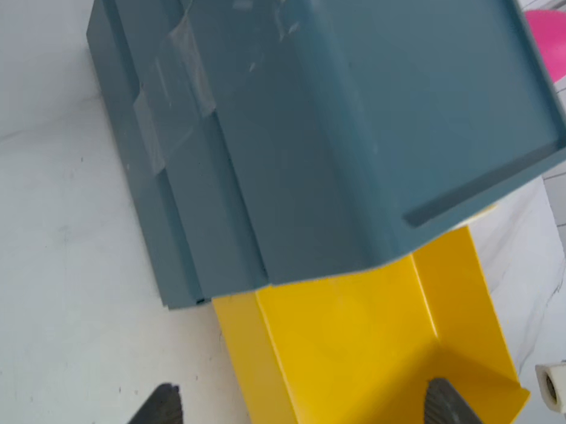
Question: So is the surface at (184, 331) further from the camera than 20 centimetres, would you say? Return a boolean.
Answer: True

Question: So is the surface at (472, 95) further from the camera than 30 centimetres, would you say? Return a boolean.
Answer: False

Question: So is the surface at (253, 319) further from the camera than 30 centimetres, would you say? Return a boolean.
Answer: False

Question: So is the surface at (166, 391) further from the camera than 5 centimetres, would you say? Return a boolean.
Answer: True

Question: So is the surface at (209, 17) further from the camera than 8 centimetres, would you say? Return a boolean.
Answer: True

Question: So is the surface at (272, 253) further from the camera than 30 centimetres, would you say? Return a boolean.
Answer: False

